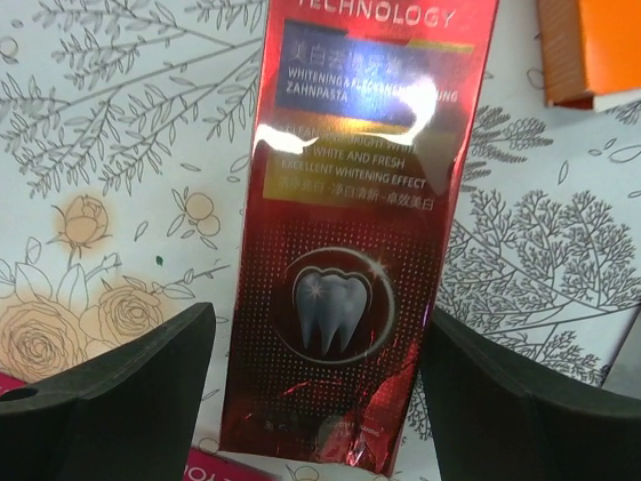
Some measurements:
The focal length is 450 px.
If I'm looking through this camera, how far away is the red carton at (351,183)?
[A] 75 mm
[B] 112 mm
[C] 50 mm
B
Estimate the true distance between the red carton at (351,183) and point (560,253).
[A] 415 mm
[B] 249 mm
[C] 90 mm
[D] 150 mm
C
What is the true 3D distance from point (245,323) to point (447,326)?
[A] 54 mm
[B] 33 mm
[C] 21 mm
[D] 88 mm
A
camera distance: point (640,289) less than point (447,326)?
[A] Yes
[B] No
B
